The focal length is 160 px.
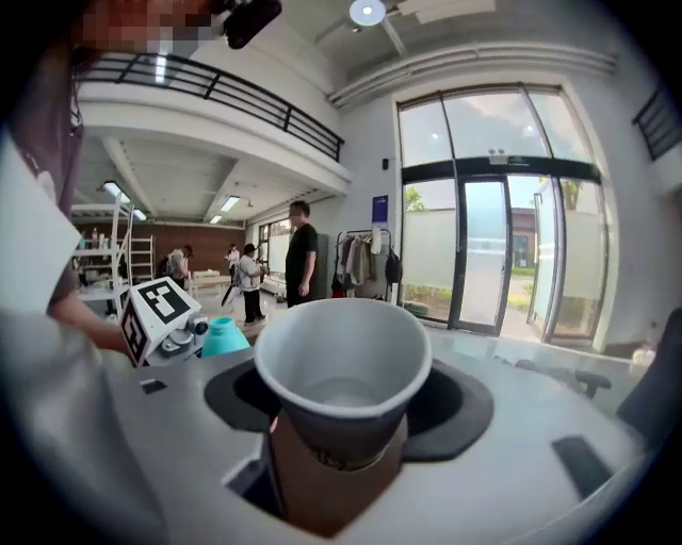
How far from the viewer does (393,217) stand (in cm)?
240.5

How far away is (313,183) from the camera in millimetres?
2561

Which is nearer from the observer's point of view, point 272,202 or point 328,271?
point 328,271

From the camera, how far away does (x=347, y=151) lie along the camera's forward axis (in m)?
2.92

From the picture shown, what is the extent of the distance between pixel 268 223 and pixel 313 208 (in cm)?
294.5

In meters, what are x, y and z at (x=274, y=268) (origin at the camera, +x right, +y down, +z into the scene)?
(-2.569, 0.078, 5.601)

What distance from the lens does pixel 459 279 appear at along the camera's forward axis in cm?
203.8

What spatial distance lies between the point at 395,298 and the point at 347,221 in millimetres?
1646

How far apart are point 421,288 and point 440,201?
143.2 cm

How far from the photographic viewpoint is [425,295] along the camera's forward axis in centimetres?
242.6

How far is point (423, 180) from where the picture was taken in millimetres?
2296

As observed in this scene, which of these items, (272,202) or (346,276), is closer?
(346,276)

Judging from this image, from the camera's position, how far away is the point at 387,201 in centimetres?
245.7

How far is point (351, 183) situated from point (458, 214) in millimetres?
1981

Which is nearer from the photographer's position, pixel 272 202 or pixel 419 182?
pixel 419 182

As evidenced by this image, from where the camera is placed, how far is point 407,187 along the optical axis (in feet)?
8.24

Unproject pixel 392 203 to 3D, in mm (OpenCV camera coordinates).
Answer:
(767, -1002, 2400)
